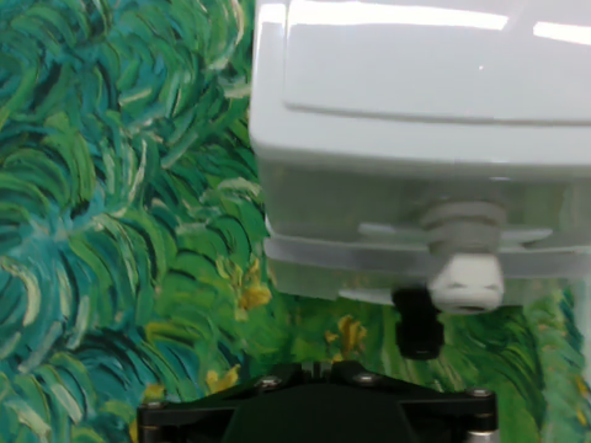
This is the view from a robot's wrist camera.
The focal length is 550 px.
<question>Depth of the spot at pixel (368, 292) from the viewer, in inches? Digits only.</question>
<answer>12.5</answer>
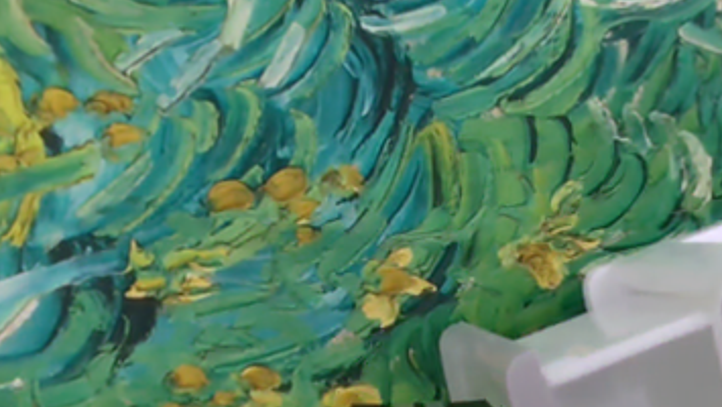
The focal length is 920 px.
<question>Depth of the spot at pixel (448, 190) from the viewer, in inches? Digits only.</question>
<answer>14.0</answer>
